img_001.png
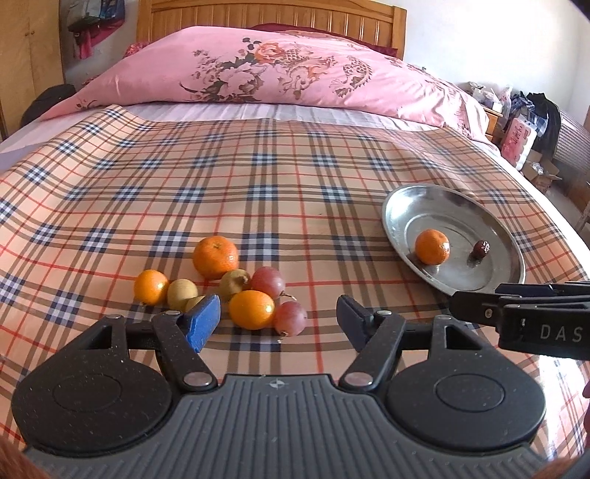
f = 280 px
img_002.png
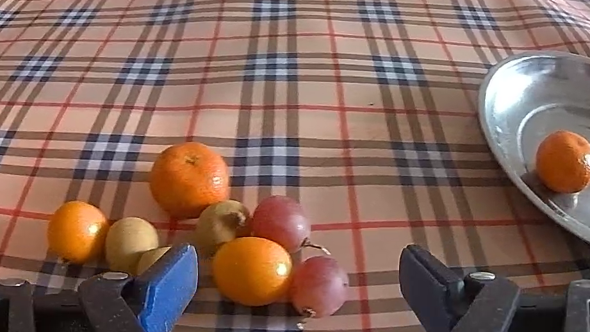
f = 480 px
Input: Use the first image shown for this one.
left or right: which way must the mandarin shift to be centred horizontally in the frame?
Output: left
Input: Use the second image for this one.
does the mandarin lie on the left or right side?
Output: right
